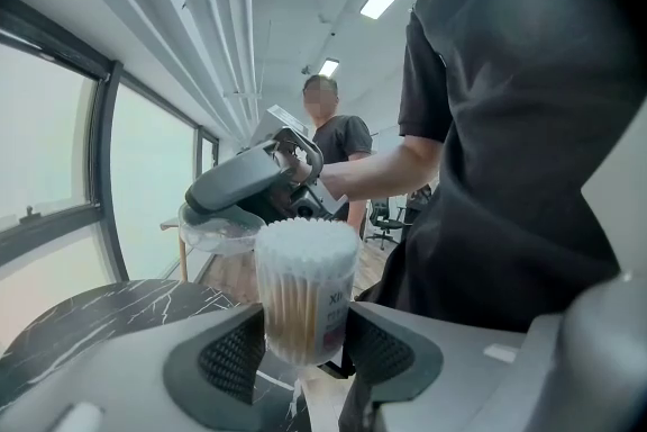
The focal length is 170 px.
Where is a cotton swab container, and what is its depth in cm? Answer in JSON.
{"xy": [303, 288], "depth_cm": 8.0}
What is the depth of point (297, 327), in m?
0.09
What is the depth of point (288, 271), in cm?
8.0
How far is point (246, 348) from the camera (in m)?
0.08
